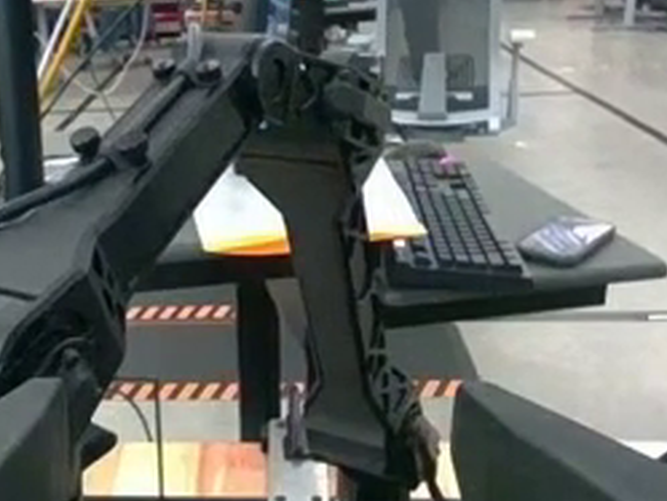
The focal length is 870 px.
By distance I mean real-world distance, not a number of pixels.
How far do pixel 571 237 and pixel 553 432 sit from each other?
1.087 metres

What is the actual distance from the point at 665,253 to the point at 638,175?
95.7cm

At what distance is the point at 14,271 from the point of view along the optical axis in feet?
0.948

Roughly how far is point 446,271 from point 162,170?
2.300 ft

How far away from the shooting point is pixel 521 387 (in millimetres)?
2599

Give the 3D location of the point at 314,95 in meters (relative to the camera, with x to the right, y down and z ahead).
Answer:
(-0.011, -0.075, 0.425)

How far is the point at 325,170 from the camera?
1.558 feet

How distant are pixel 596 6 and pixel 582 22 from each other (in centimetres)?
12.2

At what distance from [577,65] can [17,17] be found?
18.165 feet

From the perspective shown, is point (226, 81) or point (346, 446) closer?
point (226, 81)

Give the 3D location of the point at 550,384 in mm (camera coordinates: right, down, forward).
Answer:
(607, 386, 2622)

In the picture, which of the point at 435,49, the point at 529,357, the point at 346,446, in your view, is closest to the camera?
the point at 346,446

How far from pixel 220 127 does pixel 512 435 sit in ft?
0.993

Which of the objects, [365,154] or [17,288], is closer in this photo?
[17,288]

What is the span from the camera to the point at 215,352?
266.3 centimetres

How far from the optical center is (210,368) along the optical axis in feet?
8.439

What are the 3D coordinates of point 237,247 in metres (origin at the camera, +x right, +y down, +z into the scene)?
(-0.105, -0.003, 0.928)

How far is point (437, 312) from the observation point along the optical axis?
3.371 feet

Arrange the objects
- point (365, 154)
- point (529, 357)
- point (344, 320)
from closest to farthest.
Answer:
point (365, 154), point (344, 320), point (529, 357)

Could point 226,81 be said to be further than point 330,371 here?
No

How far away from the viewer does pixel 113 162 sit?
0.346 m

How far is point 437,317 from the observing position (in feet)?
3.380

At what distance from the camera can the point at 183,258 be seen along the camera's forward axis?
92.8 centimetres
